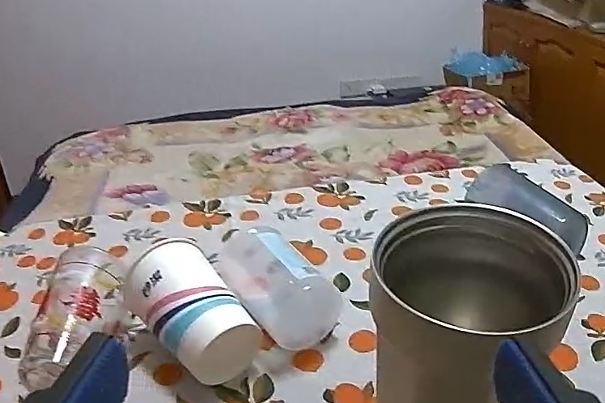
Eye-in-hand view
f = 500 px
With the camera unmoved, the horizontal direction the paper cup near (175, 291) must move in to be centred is right.
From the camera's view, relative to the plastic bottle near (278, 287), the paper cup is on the left.
